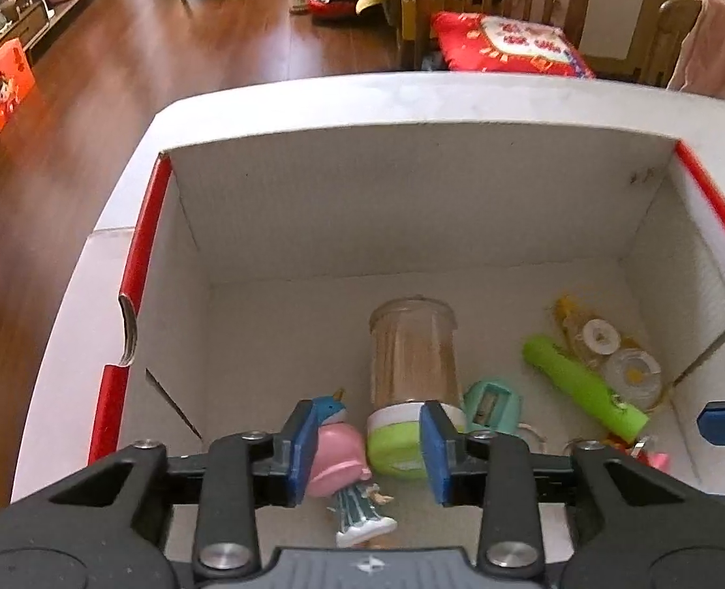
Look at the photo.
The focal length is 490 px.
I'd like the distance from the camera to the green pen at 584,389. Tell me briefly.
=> It's roughly 9.1 inches from the lens.
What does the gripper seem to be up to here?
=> It seems to be reaching into an open box to pick up one of the small items inside.
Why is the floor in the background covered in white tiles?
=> It isn't; the floor is brown and looks like wood.
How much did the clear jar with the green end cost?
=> Can't tell its price from a photo.
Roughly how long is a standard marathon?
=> About 42.2 kilometres.
